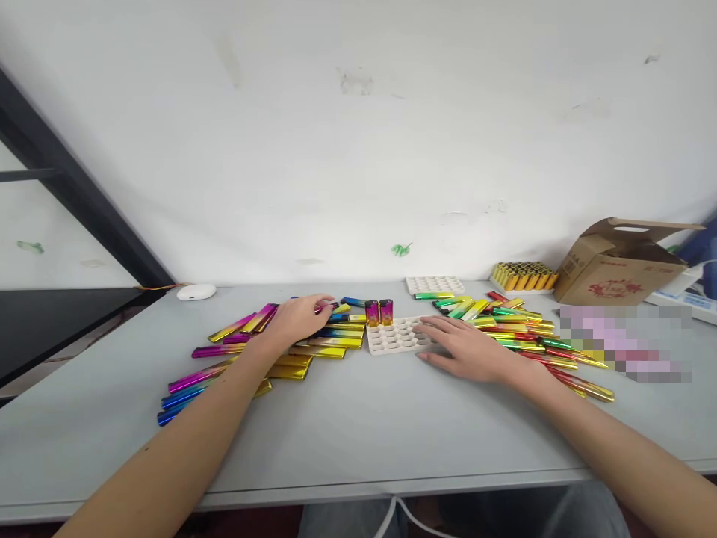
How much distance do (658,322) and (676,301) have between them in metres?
0.062

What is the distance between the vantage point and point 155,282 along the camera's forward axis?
580 millimetres

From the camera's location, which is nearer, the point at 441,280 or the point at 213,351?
the point at 213,351

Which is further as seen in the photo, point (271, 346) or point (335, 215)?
point (335, 215)

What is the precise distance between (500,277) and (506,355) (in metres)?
0.281

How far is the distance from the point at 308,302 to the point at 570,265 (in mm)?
499

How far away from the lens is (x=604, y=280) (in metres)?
0.364

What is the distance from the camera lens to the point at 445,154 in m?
0.369

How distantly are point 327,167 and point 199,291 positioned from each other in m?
0.403

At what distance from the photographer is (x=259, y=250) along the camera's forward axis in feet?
1.687

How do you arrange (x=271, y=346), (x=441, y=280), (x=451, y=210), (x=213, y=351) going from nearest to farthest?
1. (x=271, y=346)
2. (x=213, y=351)
3. (x=451, y=210)
4. (x=441, y=280)

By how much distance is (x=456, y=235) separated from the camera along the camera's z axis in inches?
18.23

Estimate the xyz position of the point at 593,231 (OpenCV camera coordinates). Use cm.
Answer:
(43.1, -9.2, 37.5)

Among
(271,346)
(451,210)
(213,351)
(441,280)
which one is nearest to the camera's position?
(271,346)

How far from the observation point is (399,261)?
51.6cm

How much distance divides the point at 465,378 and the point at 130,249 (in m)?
0.670

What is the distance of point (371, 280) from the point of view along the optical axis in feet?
1.820

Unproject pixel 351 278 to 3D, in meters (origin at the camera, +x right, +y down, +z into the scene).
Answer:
(-0.011, 0.027, 0.554)

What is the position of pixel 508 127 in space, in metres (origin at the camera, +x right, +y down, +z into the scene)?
(0.227, -0.283, 0.329)

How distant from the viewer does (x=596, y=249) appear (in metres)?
0.352

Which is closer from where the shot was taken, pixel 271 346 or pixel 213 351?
pixel 271 346

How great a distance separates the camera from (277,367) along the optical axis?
349 mm

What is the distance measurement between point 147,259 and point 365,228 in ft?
1.471
